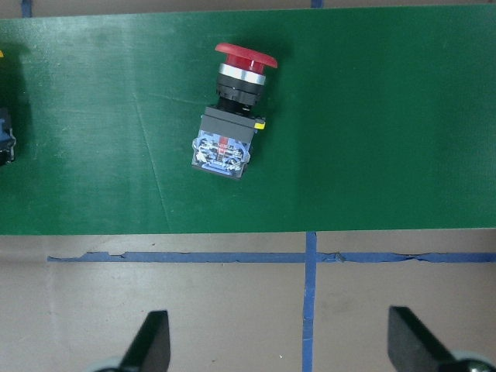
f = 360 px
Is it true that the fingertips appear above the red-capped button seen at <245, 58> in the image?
no
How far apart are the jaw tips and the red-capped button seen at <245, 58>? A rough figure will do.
0.15 m
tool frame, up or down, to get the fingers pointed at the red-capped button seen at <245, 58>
up
